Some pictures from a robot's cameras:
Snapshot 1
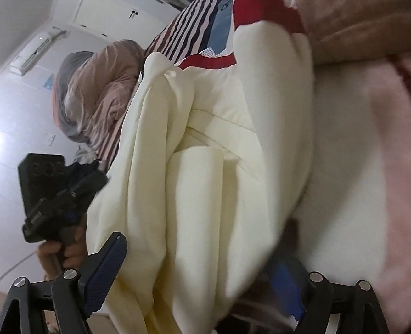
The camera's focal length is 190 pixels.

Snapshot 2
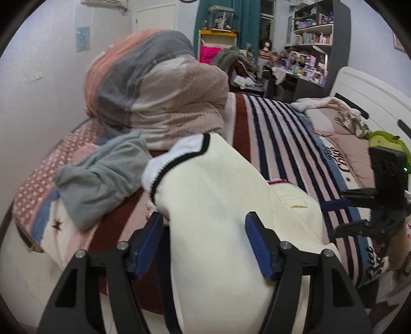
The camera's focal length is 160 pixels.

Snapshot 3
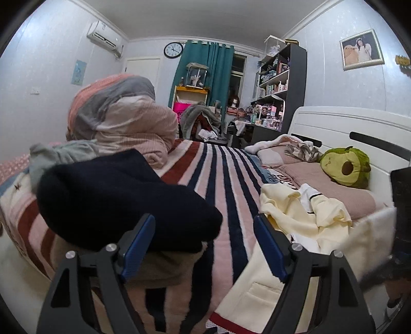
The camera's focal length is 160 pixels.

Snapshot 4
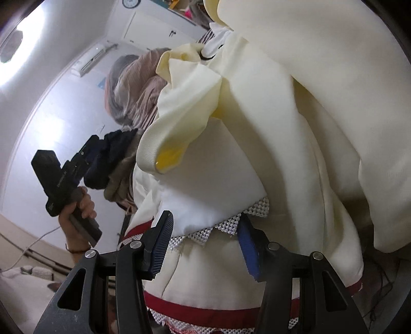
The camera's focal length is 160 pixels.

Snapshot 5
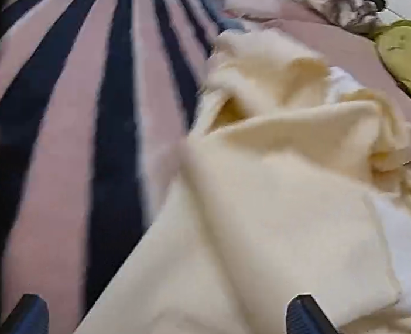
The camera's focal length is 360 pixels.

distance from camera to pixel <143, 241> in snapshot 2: 79 millimeters
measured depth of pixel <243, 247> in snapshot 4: 86 millimeters
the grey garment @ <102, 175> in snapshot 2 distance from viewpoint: 304 millimeters
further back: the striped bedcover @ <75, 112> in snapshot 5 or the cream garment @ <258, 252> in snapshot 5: The striped bedcover
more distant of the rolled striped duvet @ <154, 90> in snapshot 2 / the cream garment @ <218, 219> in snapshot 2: The rolled striped duvet
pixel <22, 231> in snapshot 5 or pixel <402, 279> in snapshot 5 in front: Pixel <22, 231> in snapshot 5
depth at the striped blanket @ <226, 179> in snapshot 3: 697 millimeters
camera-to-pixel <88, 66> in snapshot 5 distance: 315 millimeters
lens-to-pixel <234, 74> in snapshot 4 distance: 109 millimeters
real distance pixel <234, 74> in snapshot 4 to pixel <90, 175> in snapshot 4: 534 millimeters
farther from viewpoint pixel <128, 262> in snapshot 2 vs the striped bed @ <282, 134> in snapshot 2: The striped bed @ <282, 134> in snapshot 2
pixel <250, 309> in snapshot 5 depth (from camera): 177 millimeters
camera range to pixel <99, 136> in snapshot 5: 236 millimeters
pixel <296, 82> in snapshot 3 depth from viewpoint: 1427 millimeters
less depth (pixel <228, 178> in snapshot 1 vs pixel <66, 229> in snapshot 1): Pixel <228, 178> in snapshot 1
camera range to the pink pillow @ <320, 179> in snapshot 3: 680 millimeters
